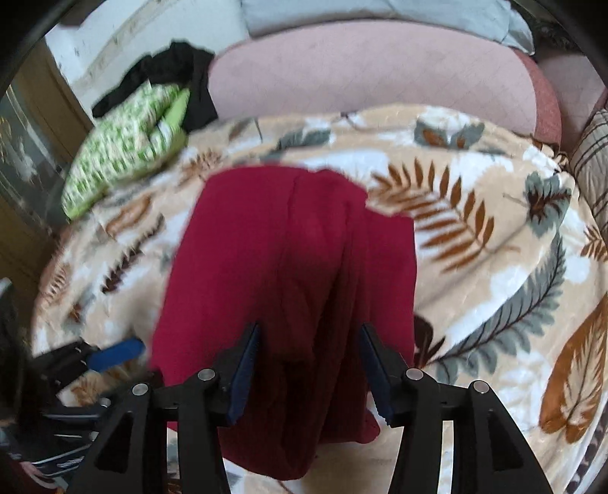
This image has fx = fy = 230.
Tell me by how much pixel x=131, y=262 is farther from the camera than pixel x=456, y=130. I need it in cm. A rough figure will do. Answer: 5 centimeters
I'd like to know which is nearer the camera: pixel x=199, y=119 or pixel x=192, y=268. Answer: pixel x=192, y=268
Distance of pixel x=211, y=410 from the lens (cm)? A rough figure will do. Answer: 6 centimeters
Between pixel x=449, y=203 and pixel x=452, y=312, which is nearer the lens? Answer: pixel x=452, y=312
